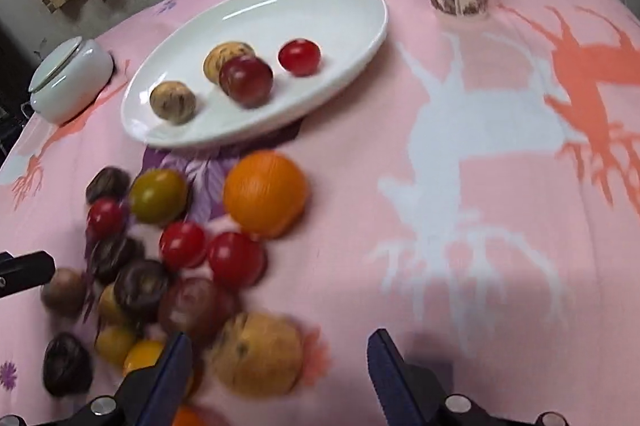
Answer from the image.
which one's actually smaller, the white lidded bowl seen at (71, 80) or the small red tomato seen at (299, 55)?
small red tomato
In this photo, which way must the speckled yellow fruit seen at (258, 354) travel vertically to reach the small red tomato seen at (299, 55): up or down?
up
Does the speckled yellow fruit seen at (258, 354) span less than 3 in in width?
Yes
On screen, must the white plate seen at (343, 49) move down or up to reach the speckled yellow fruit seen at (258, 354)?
down
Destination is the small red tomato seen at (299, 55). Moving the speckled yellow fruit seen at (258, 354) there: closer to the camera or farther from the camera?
farther
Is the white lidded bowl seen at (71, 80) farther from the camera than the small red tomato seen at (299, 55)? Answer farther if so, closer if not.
farther
